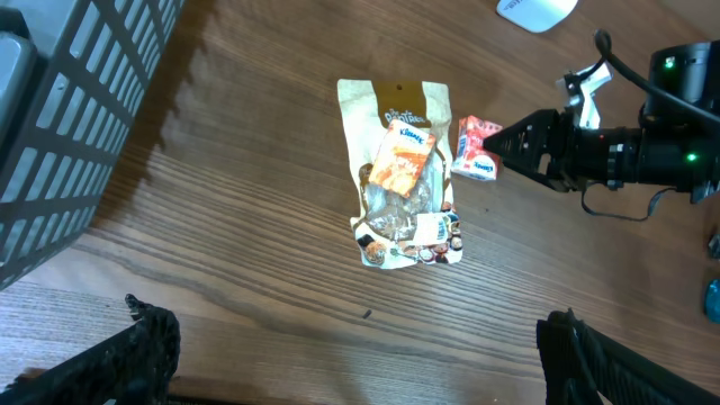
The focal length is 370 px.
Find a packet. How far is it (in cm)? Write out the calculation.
Pixel: (406, 225)
Edge pixels: (392, 82), (409, 264)
Size in the image = √((409 - 392)² + (264 - 82)²) = 183 px
Physical size ≈ 22.1 cm
Depth = focal length · physical size / size in the image = 370 · 22.1 / 183 = 44.7 cm
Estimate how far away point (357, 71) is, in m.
0.435
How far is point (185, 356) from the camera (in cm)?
37.7
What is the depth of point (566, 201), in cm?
54.8
